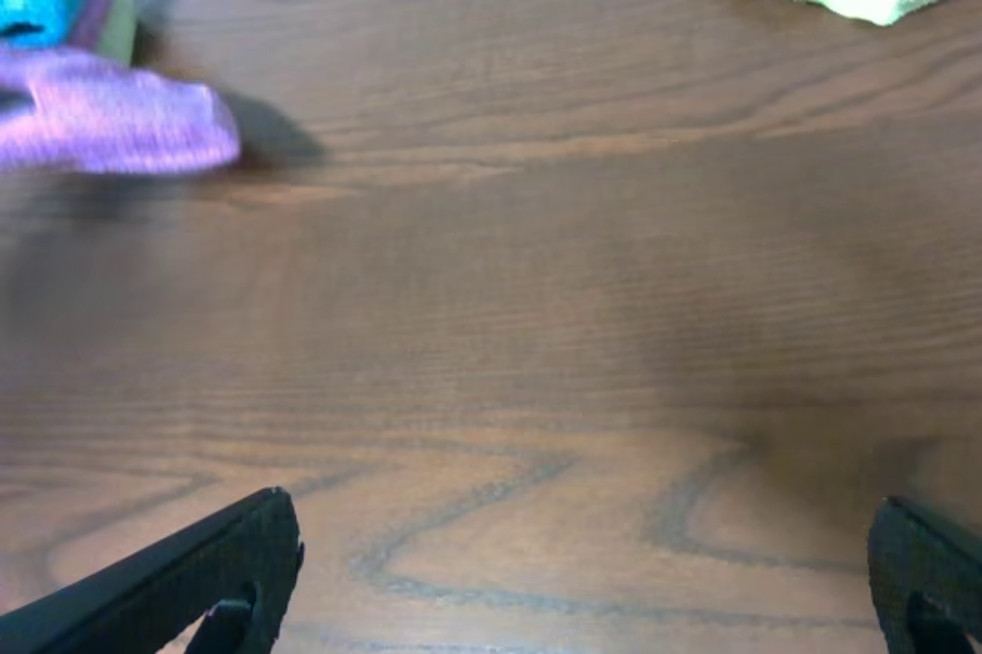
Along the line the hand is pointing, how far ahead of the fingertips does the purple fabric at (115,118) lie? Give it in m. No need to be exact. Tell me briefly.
Still 0.28 m.
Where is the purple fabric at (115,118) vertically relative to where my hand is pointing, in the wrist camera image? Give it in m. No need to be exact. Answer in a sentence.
Nudge it 0.04 m up.
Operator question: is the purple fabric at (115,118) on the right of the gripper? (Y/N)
N.
